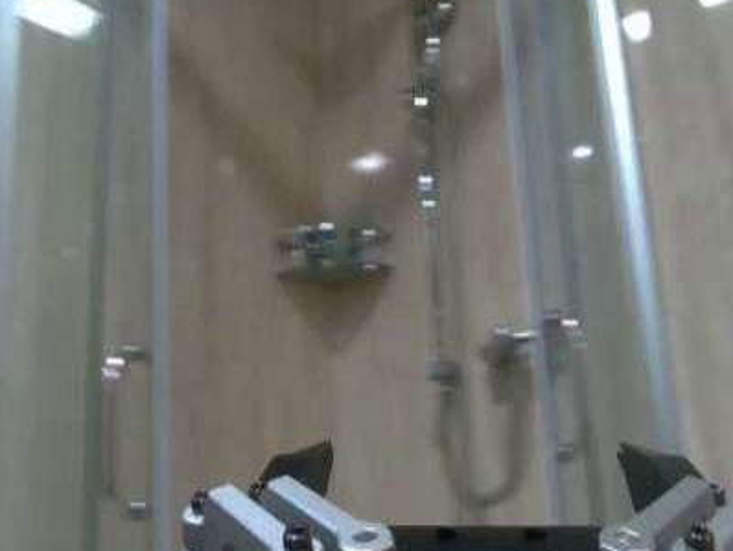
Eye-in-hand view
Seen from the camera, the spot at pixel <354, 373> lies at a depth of 156 cm.
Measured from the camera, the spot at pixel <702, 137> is 106 cm away.
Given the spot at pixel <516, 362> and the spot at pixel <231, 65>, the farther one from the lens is the spot at pixel <231, 65>.
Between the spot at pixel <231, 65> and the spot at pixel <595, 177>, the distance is 93 cm.
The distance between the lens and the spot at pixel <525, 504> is 123 cm.
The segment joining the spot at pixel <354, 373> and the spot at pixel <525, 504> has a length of 52 cm.
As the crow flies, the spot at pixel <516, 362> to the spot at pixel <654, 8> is 61 cm.
